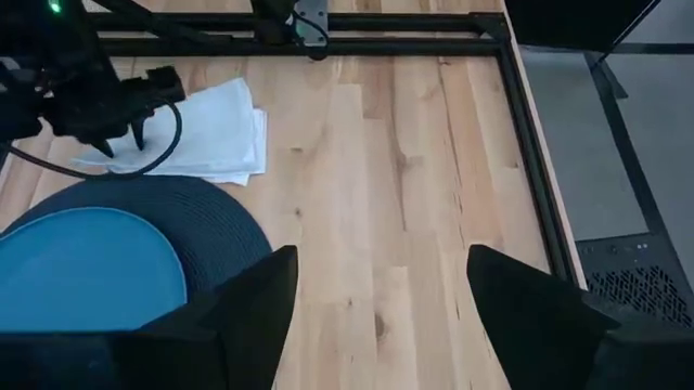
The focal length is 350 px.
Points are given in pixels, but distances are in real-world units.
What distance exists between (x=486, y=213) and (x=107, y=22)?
2.151 ft

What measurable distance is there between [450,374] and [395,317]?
85 mm

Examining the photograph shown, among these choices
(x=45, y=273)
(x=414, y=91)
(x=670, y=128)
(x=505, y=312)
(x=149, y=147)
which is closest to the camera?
(x=505, y=312)

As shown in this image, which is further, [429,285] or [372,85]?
[372,85]

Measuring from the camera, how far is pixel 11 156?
1.574 feet

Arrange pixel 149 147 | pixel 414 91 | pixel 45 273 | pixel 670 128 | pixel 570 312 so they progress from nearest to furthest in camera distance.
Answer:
pixel 570 312 → pixel 45 273 → pixel 149 147 → pixel 414 91 → pixel 670 128

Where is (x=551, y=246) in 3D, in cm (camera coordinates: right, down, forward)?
(26.2, 6.4, 44.7)

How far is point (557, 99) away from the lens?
1.590 metres

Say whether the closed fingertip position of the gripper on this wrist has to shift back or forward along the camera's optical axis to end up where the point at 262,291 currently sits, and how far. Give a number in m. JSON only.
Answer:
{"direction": "back", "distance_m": 0.035}

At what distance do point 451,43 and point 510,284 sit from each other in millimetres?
575

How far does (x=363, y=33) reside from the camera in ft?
1.928

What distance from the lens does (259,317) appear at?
73 millimetres

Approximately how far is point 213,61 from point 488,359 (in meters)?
0.575

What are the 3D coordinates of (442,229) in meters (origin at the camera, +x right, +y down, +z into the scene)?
(0.125, 0.043, 0.460)

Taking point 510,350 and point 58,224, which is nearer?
point 510,350

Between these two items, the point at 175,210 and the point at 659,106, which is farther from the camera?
the point at 659,106

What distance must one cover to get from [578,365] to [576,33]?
6.409 ft

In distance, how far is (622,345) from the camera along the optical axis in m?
0.053

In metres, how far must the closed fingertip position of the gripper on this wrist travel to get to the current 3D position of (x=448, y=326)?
0.349

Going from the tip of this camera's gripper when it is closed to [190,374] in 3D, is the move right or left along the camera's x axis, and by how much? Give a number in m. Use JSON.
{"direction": "left", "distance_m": 0.032}

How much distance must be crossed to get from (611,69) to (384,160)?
178.2 centimetres

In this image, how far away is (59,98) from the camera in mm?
360

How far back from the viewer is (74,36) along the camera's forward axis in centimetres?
32.7

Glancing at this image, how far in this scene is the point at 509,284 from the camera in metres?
0.082

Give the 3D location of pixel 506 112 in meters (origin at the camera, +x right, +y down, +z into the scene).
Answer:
(0.246, -0.131, 0.539)

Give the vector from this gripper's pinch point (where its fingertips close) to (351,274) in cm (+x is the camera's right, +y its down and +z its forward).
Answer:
(-0.6, 7.8, 32.4)

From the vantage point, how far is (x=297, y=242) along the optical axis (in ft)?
1.465
